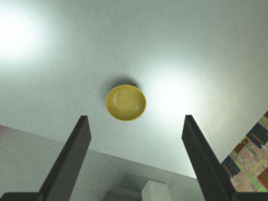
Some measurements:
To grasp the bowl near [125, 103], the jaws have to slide left.
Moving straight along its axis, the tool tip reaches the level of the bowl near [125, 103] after 0.27m.
